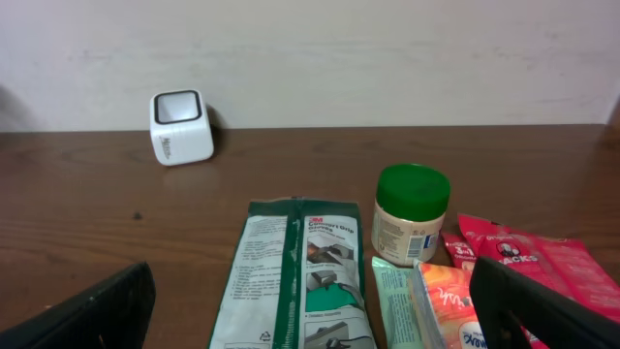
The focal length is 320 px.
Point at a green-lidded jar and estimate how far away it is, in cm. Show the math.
Pixel: (414, 185)
Edge pixels: (375, 209), (442, 220)
Size in pixels = √((442 − 375)² + (220 − 209)²) = 68 px
True size ≈ 6.0 cm
Distance = focal length × true size / size in pixels = 320 × 6.0 / 68 = 28.2 cm
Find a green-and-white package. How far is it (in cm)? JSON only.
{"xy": [401, 326], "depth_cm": 23.5}
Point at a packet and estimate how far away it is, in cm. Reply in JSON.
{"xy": [292, 305], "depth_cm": 26.1}
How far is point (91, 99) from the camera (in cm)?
60.3
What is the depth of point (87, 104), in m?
0.609
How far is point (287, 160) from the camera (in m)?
0.511
